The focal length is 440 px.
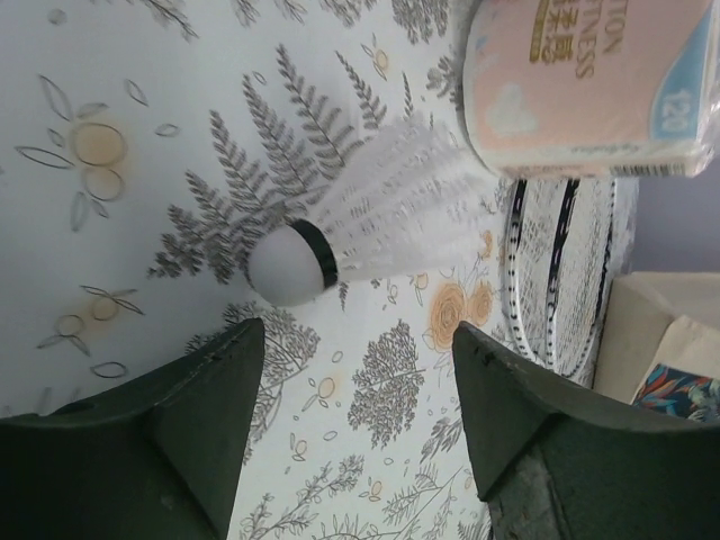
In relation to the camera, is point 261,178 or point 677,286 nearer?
point 261,178

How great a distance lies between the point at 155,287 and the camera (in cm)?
12.8

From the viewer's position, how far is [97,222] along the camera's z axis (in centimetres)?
11.5

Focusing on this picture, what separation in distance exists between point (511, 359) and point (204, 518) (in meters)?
0.079

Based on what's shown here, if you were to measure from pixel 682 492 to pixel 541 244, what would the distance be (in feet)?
1.075

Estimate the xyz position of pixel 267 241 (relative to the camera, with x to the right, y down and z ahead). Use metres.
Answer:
(-0.030, -0.010, 0.139)

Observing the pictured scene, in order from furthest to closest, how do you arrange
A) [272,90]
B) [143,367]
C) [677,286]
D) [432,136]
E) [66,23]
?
[677,286], [432,136], [272,90], [143,367], [66,23]

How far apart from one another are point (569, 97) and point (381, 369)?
0.156 meters

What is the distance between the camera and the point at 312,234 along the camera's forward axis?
139 mm

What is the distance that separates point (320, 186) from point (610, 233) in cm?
42.0

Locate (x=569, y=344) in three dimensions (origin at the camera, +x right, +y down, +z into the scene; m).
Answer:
(0.198, 0.067, 0.415)

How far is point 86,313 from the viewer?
11.5 cm

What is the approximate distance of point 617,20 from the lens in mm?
187

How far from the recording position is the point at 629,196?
57.8 centimetres

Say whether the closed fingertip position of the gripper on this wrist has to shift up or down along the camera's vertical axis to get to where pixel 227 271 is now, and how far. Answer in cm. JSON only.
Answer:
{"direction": "up", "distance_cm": 2.0}

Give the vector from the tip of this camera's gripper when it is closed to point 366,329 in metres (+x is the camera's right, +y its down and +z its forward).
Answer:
(0.004, 0.006, 0.052)

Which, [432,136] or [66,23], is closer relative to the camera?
[66,23]

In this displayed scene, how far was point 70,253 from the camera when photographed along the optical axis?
0.111m

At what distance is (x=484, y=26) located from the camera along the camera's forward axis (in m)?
0.226

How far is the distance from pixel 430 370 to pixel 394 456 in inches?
1.95

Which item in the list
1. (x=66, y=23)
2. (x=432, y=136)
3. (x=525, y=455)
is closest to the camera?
(x=525, y=455)

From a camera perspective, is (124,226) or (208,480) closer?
(208,480)

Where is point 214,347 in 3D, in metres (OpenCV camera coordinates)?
(-0.039, 0.019, 0.115)

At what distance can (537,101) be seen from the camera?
0.213 meters

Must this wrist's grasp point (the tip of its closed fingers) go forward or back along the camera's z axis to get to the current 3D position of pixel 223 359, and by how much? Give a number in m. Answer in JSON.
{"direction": "back", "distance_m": 0.043}

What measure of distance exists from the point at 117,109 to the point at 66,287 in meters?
0.049

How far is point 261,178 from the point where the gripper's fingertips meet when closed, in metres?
0.062
